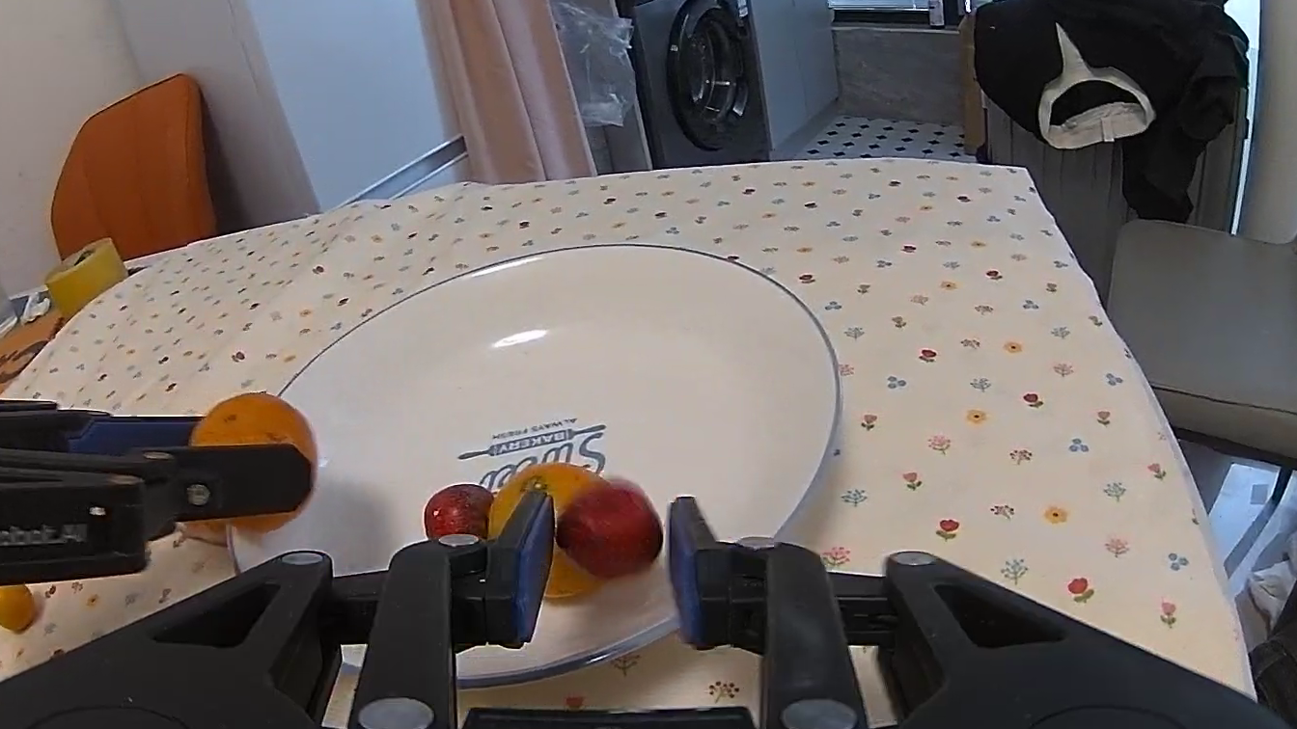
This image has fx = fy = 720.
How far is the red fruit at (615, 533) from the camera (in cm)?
14.1
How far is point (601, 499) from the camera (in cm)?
13.5
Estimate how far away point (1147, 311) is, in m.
0.683
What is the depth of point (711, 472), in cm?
22.3
